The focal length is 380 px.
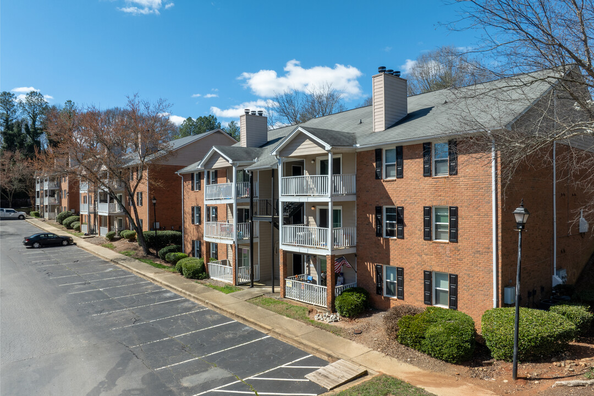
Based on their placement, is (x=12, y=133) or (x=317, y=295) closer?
(x=317, y=295)

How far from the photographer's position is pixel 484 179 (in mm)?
13297

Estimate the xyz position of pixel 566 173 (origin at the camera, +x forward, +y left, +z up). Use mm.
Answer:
(16922, -12109, 1101)

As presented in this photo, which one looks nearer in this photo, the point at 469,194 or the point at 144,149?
the point at 469,194

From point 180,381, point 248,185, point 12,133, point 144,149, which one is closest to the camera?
point 180,381

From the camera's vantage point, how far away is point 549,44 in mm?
9984

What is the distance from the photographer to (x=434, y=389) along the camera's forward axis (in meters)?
10.1

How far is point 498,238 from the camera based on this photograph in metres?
13.0

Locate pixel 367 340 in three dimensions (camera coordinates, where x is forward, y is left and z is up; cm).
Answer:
(1388, -259, -524)

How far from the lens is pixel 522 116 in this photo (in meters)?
13.3

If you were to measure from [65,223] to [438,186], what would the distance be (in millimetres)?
51546

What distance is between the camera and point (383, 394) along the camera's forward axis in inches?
383

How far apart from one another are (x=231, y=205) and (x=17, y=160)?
223ft

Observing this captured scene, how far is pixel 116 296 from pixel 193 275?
16.8ft

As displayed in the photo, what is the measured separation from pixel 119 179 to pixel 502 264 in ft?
92.0

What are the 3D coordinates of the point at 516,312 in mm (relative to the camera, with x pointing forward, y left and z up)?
(10328, -6032, -3148)

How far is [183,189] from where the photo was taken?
1217 inches

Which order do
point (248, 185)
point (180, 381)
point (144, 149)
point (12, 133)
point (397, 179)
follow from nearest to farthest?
point (180, 381) < point (397, 179) < point (248, 185) < point (144, 149) < point (12, 133)

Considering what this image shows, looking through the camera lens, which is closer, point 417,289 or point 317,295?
point 417,289

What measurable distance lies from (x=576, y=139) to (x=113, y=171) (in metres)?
30.1

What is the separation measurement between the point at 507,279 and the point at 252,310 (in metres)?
10.7

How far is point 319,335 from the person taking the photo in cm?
1441

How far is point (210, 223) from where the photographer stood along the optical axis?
24609 mm
